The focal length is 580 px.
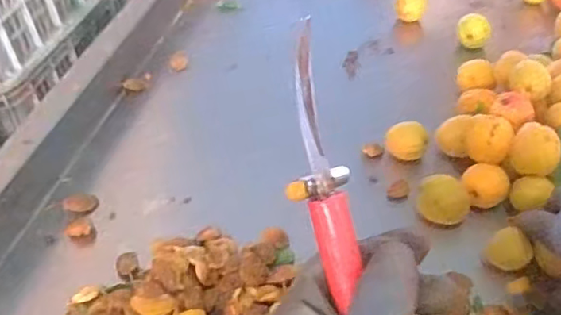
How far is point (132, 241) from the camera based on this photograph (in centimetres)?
49.6

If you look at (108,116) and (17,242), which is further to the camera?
(108,116)

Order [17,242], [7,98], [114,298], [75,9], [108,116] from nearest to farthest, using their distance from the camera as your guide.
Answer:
[114,298] < [17,242] < [108,116] < [7,98] < [75,9]

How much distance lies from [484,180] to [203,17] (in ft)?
1.416

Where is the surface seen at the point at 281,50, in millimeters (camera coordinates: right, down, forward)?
(4, -132, 720)

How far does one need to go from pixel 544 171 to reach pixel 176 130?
374 millimetres

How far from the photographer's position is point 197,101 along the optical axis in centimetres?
66.3

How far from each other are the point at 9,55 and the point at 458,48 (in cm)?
62.9

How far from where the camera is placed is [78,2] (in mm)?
1024

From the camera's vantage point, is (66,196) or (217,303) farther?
(66,196)

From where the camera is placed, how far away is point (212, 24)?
0.749m

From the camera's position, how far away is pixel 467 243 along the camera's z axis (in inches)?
19.40

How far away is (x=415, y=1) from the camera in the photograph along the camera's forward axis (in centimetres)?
72.5

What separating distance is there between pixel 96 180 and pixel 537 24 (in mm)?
581

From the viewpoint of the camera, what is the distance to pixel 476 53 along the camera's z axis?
695mm

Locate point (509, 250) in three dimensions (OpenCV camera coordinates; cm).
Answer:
(18.3, 7.4, 44.1)

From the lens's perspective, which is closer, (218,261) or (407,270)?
(407,270)

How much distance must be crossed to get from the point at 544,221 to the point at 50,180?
0.415 m

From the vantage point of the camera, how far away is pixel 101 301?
43.6cm

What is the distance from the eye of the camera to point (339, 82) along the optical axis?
670mm

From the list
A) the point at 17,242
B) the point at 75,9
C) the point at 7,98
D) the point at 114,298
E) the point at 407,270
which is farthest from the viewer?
the point at 75,9

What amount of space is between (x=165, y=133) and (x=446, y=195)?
30.3 cm

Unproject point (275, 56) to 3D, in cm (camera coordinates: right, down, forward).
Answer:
(-0.4, -12.3, 71.3)
